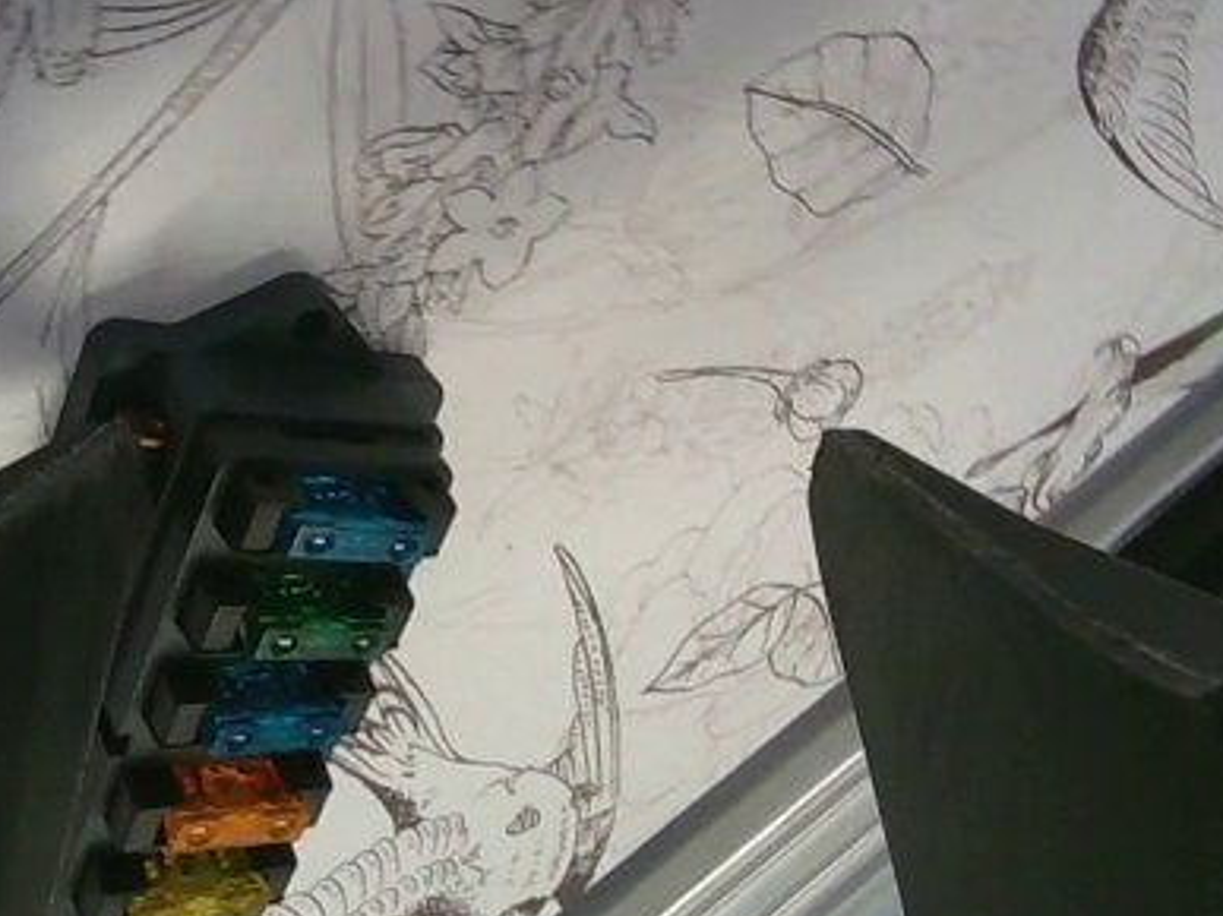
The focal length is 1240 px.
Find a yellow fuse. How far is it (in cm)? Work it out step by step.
Pixel: (210, 889)
Edge pixels: (140, 895), (267, 895)
Size in the image = 267 - 140 = 127 px
Actual size ≈ 1.7 cm
Depth = focal length × actual size / size in the image = 1240 × 1.7 / 127 = 16.6 cm
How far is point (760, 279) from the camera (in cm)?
21.7
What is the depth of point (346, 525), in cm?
14.8
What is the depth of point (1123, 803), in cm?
7.8
